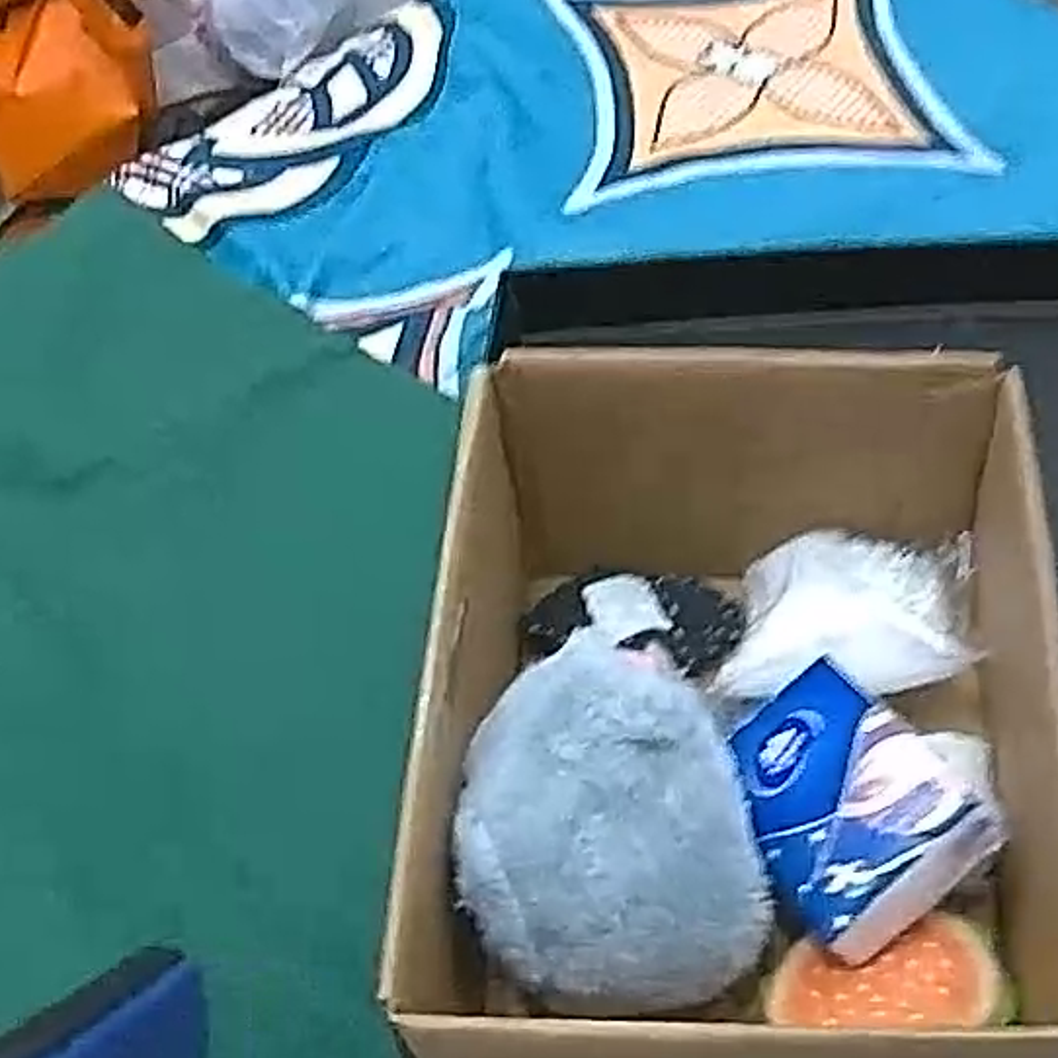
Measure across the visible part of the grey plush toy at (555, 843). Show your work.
True size ≈ 6.5 cm
Edge pixels: (454, 871), (741, 793)
Size in the image = √((741 - 454)² + (871 - 793)²) = 297 px
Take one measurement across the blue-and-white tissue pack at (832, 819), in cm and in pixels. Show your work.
True size ≈ 4.9 cm
Edge pixels: (768, 875), (928, 736)
Size in the image = √((928 - 768)² + (875 - 736)²) = 212 px
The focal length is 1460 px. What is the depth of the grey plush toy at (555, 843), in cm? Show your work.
Distance from the camera = focal length · true size / size in the image = 1460 · 6.5 / 297 = 32.0 cm
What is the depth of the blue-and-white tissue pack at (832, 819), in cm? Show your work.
Distance from the camera = focal length · true size / size in the image = 1460 · 4.9 / 212 = 33.7 cm
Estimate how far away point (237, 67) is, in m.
1.293
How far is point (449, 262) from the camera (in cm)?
54.8
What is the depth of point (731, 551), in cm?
42.4
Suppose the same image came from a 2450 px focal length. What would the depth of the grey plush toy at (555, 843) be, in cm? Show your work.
Distance from the camera = focal length · true size / size in the image = 2450 · 6.5 / 297 = 53.6 cm
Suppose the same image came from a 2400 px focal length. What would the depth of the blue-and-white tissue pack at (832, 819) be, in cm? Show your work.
Distance from the camera = focal length · true size / size in the image = 2400 · 4.9 / 212 = 55.5 cm
